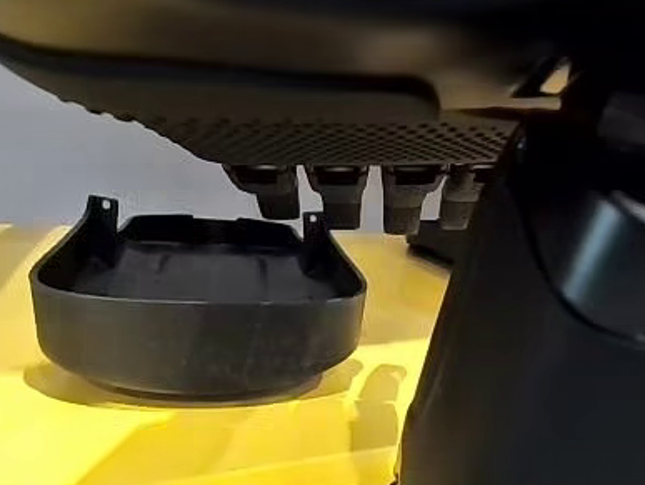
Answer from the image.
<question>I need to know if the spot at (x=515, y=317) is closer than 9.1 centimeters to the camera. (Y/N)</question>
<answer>Y</answer>
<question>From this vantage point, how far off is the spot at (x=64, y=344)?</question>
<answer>The estimated depth of the spot at (x=64, y=344) from the camera is 16.8 centimeters.</answer>
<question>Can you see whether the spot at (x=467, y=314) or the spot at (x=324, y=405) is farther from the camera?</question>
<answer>Of the pair the spot at (x=467, y=314) and the spot at (x=324, y=405), the one farther out is the spot at (x=324, y=405).</answer>
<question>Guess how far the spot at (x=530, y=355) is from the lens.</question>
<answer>The spot at (x=530, y=355) appears at a camera distance of 6.0 centimeters.</answer>
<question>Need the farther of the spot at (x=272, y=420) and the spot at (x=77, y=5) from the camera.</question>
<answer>Measured from the camera, the farther of the spot at (x=272, y=420) and the spot at (x=77, y=5) is the spot at (x=272, y=420).</answer>
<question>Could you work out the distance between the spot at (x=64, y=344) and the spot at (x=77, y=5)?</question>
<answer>Measured point to point, the spot at (x=64, y=344) and the spot at (x=77, y=5) are 14.0 centimeters apart.</answer>
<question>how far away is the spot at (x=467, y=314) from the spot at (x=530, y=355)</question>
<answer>The actual distance between the spot at (x=530, y=355) and the spot at (x=467, y=314) is close to 1.2 centimeters.</answer>
